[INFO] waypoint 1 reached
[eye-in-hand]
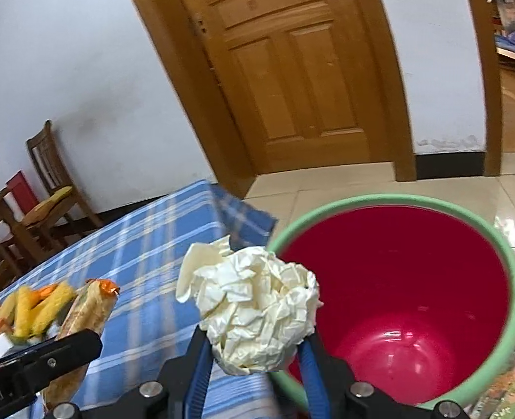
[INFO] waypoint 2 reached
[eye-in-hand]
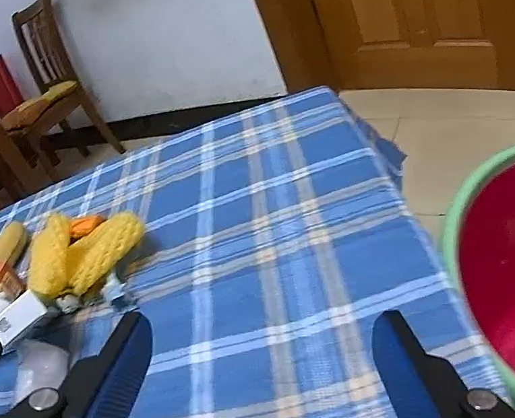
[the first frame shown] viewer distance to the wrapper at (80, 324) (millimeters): 143
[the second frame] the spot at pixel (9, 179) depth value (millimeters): 1389
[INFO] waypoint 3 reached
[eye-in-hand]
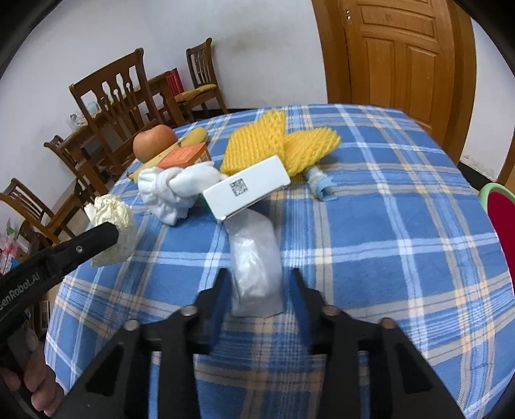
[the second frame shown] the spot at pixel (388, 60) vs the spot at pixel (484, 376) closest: spot at pixel (484, 376)
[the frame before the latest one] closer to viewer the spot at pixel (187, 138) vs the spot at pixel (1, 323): spot at pixel (1, 323)
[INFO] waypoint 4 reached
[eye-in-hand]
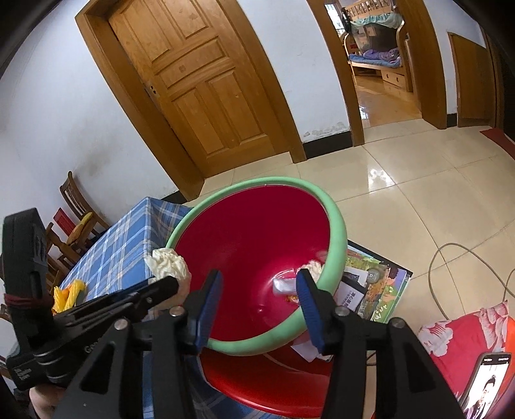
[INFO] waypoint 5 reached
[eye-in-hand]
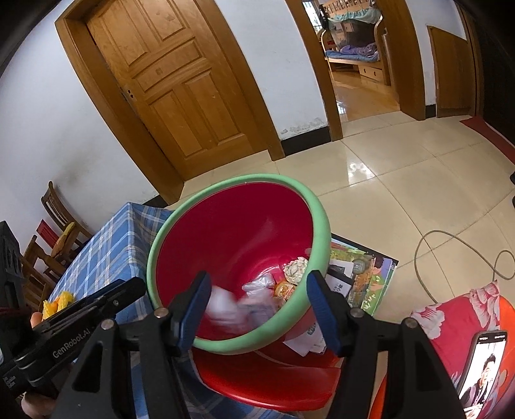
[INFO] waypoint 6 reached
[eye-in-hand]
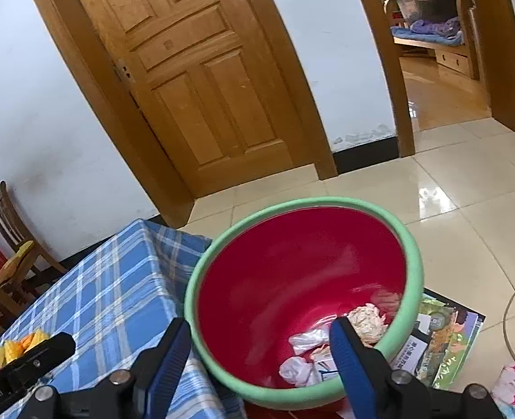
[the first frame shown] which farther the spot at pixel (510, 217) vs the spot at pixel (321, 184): spot at pixel (321, 184)
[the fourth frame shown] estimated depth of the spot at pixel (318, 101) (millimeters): 984
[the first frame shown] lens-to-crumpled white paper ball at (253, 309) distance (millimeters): 94
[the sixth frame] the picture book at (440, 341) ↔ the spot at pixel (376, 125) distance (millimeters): 1110
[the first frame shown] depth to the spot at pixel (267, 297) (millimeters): 99
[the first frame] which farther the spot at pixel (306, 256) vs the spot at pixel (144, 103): spot at pixel (144, 103)
